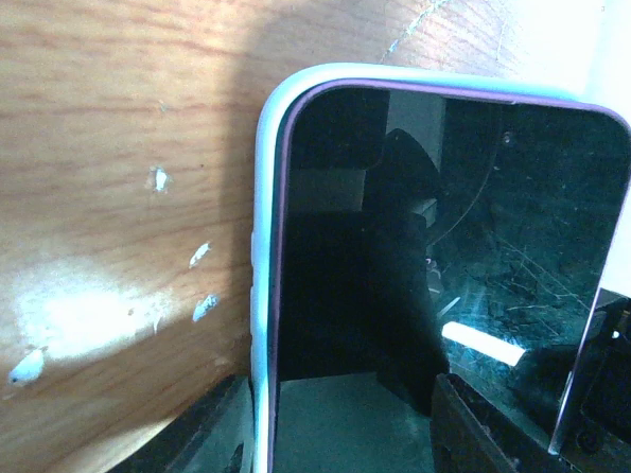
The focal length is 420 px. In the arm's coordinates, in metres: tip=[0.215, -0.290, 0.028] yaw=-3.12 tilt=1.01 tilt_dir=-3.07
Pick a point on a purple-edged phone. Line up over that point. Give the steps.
Purple-edged phone: at (437, 212)
Where the gripper would land: (321, 391)
Gap right in the image ≈ 0.032 m
Gap up in the image ≈ 0.037 m
Image right, in the arm's axes = (cos(yaw), sin(yaw)) = (cos(-3.12), sin(-3.12)) = (-1.000, -0.022)
Image up, in the arm's axes = (-sin(yaw), cos(yaw)) = (0.022, -1.000)
Move = gap right × image right + gap up × image up = 0.032 × (-1.000, -0.022) + 0.037 × (0.022, -1.000) = (-0.031, -0.038) m
Target = tip + move = (0.215, -0.290) + (-0.031, -0.038) = (0.184, -0.328) m
Length of the move = √((-0.031)² + (-0.038)²) = 0.049 m
Already lined up (within 0.02 m)? 0.049 ≥ 0.02, so no
